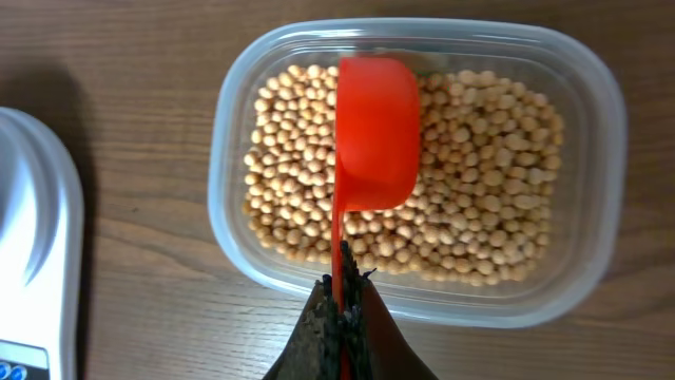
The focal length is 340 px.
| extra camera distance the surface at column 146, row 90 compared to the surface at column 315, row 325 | 168 mm |
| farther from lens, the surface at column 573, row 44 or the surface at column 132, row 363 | the surface at column 132, row 363 |
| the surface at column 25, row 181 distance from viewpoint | 213 mm |
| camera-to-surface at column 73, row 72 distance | 253 mm |
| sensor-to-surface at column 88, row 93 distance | 250 mm |
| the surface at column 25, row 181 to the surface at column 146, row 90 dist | 93 mm |
